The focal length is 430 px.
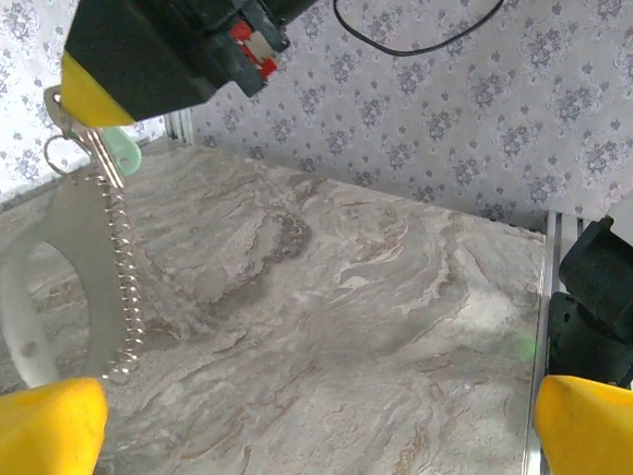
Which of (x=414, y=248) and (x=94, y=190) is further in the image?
(x=414, y=248)

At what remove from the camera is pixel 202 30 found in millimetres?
157

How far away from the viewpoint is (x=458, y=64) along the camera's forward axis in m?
0.628

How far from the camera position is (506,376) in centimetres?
40.4

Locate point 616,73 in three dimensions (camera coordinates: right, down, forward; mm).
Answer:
(385, -210, 549)

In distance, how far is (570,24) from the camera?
0.547 metres

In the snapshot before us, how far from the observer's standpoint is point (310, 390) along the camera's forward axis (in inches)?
15.10

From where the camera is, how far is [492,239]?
0.593 metres

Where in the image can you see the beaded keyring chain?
(127, 280)

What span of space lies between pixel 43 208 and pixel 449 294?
57.6cm

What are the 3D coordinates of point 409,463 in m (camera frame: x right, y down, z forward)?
(0.073, 0.177, 0.331)

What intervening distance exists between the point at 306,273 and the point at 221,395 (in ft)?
0.613

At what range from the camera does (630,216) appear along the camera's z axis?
328mm

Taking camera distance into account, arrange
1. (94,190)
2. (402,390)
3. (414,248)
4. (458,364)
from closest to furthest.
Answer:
(94,190) → (402,390) → (458,364) → (414,248)

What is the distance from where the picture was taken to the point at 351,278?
513 millimetres

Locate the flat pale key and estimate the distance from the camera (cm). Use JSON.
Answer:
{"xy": [79, 236], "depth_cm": 21.3}

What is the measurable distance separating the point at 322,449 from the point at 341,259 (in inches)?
9.86

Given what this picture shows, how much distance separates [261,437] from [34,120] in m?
0.601

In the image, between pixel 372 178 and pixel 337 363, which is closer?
pixel 337 363
